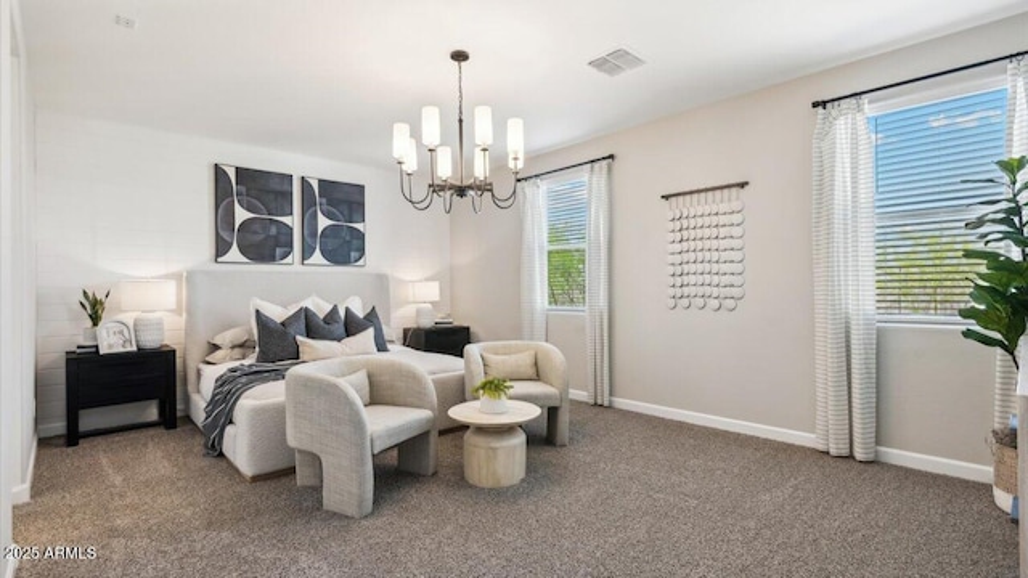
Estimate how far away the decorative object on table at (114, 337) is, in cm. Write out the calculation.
Opposite edges: (96, 337), (134, 337)
True size ≈ 30.2 cm
Apparent size = 134 - 96 = 38 px
Focal length ≈ 520 px
Distance from the camera = focal length · true size / apparent size = 520 · 30.2 / 38 = 413.3 cm
